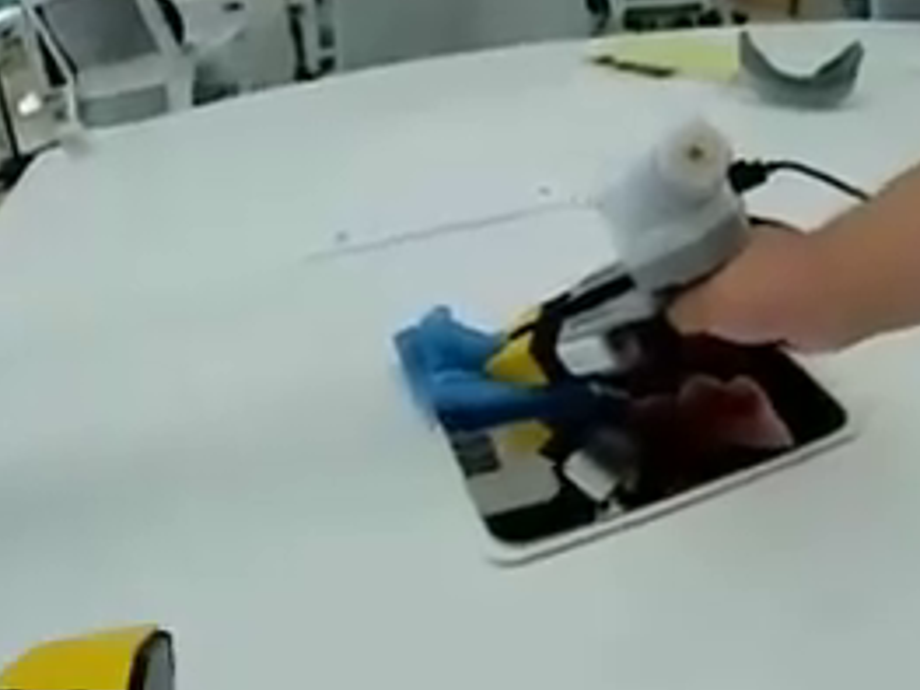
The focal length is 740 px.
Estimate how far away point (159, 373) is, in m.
0.503
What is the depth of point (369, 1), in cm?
115.0
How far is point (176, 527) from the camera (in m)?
0.380
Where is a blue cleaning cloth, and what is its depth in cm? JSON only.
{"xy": [446, 352], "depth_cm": 46.4}
